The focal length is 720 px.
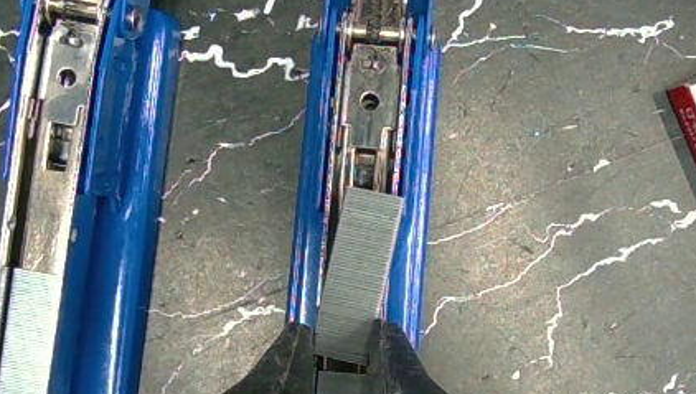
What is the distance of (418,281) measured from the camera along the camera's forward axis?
0.581ft

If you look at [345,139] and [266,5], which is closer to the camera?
[345,139]

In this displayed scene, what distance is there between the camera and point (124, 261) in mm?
181

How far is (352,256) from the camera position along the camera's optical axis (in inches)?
5.85

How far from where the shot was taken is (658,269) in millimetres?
182

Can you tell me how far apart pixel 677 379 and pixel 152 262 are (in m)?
0.142

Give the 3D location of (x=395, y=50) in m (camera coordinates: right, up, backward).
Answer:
(0.010, 0.032, -0.159)

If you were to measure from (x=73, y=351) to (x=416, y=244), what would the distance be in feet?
0.285

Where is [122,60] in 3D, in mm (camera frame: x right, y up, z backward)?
(-52, 31, -170)

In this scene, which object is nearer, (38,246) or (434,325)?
(38,246)

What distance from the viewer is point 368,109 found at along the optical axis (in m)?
0.158

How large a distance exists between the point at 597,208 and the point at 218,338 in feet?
0.344

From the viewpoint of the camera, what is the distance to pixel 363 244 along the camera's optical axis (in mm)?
149

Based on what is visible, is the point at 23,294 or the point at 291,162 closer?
the point at 23,294

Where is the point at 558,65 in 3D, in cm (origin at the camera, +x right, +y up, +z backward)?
(5.4, 3.3, -18.2)

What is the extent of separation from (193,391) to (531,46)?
0.126 meters

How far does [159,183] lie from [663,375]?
0.463ft

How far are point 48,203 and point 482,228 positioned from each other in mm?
104

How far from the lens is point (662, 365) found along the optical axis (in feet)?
0.597

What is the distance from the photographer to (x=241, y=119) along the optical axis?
0.188 meters

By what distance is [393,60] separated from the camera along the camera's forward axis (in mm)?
158
